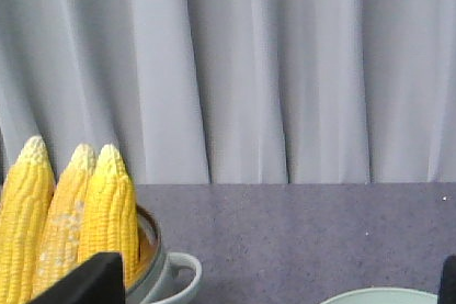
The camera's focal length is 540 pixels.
Along the approach direction, how far must the gripper still advance to reach the cob @ x=58, y=261?
Answer:
approximately 300 millimeters
How far to the left or right of where the gripper is pointing is the cob @ x=58, y=261?
Answer:
left by 190 millimeters
Does the corn @ x=7, y=283 appear on the left or right relative to the tool tip?
Answer:
left
How far forward until the jaws are level with the corn @ x=7, y=283?
Answer:
approximately 296 millimeters
